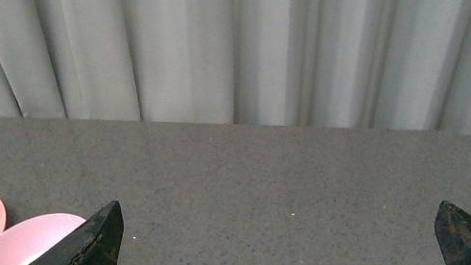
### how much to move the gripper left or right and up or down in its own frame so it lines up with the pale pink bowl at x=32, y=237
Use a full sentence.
Aligning the claw with the pale pink bowl at x=32, y=237 in the gripper's frame takes 24.7 centimetres to the left and 25.9 centimetres down.

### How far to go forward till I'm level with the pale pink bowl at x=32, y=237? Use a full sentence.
For the fingertips to be even with the pale pink bowl at x=32, y=237, the arm must advance 23.3 centimetres.

